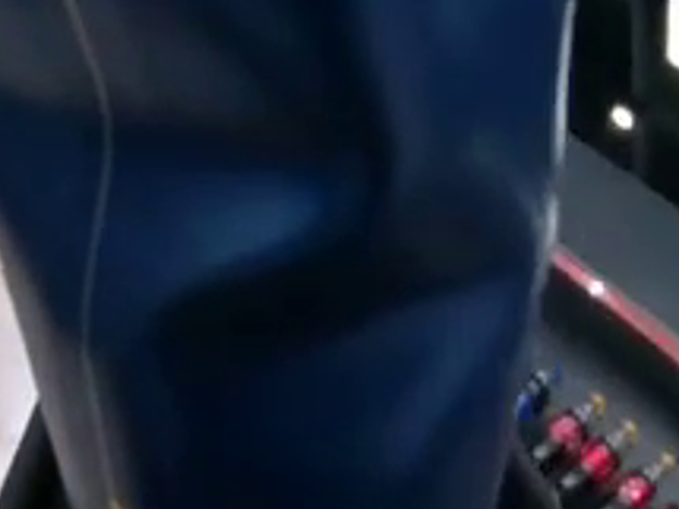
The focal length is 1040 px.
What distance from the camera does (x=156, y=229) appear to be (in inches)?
2.10

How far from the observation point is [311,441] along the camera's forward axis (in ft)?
0.19

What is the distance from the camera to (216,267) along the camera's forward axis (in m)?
0.05

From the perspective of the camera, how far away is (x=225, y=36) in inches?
1.95

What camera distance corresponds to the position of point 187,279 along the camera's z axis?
5.4 cm
